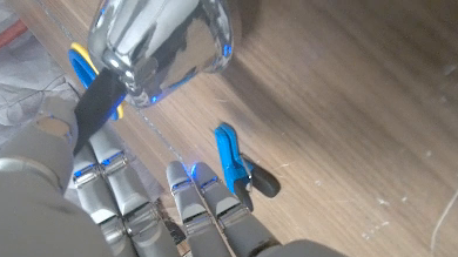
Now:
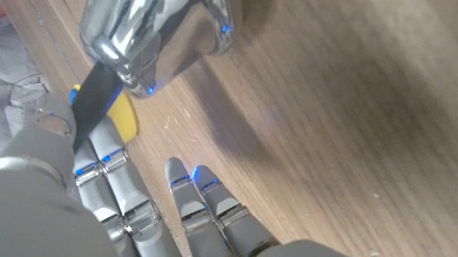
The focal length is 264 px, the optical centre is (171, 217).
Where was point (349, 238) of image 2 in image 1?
[402, 68]
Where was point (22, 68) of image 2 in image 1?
[49, 73]
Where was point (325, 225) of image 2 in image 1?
[364, 68]
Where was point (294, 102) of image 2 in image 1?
out of view
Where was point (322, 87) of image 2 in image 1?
out of view
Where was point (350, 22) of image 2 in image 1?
out of view
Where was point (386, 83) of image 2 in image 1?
out of view
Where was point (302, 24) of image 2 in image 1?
out of view
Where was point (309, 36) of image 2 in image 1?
out of view
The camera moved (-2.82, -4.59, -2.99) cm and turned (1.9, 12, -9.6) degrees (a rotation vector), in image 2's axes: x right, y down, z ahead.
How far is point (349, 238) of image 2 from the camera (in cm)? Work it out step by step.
Match in image 1: (402, 68)
Lens distortion: small, but non-square pixels can throw off triangulation
Depth by eye ~ 14.8 cm
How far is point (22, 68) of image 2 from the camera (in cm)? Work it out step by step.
Match in image 1: (49, 73)
Lens distortion: small, but non-square pixels can throw off triangulation
Depth by eye ~ 68.5 cm
